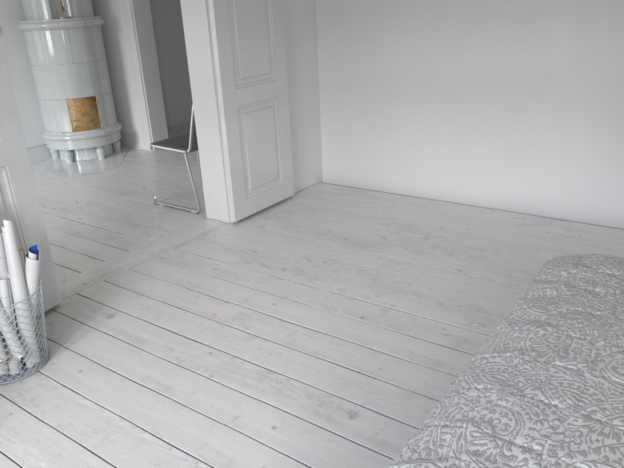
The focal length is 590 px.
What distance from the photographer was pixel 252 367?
2408 mm

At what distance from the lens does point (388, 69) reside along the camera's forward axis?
4185mm

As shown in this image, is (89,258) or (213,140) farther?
(213,140)

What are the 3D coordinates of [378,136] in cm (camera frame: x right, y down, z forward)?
(50, -73, 441)

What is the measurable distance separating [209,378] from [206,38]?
2165 millimetres

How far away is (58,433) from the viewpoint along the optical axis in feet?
6.82

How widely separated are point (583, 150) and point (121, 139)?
4.68m

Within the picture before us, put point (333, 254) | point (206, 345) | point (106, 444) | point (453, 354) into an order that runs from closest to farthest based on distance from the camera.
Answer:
1. point (106, 444)
2. point (453, 354)
3. point (206, 345)
4. point (333, 254)

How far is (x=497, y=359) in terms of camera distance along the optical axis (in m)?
1.37

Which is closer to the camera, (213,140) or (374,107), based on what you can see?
(213,140)

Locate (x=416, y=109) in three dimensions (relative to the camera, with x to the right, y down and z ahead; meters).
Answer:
(0.74, -0.88, 4.16)

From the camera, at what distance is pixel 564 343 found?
4.55 feet

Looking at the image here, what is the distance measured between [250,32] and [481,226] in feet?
6.28

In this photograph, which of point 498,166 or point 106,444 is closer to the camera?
point 106,444

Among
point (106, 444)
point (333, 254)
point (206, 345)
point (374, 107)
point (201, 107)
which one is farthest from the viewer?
point (374, 107)

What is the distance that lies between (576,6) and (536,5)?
22cm

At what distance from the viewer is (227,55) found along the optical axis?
3615 mm

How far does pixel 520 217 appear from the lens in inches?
152

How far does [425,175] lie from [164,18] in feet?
14.0

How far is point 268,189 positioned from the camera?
418 cm

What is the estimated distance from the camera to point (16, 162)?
8.67 feet

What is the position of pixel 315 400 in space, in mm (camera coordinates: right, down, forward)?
(15, 621, 2195)

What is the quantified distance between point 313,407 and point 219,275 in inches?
49.9
